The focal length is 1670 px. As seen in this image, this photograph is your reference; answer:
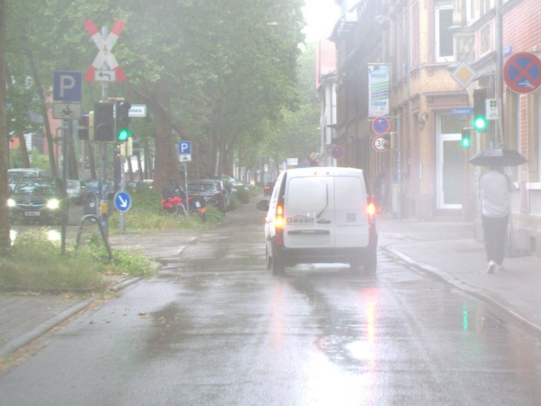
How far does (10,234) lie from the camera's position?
22.4 metres

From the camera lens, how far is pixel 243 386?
12.3 m

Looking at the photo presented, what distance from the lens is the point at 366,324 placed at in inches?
1070

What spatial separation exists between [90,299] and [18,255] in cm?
225

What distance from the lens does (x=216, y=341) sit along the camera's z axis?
15.6 meters

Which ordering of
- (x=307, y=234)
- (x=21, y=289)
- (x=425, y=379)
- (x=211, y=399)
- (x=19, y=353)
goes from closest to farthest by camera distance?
(x=211, y=399)
(x=425, y=379)
(x=19, y=353)
(x=21, y=289)
(x=307, y=234)

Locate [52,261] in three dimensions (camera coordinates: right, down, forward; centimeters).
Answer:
(-287, 76, 2216)

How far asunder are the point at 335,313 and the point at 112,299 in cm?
690

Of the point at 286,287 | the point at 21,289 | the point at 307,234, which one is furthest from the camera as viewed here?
the point at 307,234

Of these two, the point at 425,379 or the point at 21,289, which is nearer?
the point at 425,379

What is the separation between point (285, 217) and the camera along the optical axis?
91.0 feet

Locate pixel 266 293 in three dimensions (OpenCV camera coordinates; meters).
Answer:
(-0.06, 1.20, 22.37)

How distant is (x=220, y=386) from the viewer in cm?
1228

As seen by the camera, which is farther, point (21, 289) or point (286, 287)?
point (286, 287)

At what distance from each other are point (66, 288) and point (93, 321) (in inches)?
127

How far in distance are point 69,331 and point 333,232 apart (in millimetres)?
10636

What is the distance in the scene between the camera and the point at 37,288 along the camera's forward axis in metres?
20.8

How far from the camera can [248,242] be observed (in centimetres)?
2718

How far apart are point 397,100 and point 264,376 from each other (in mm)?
52610

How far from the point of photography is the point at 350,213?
27155 millimetres

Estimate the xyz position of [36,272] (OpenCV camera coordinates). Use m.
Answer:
(-2.92, 0.86, 21.06)

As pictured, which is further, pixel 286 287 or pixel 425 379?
pixel 286 287

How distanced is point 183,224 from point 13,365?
4294 cm
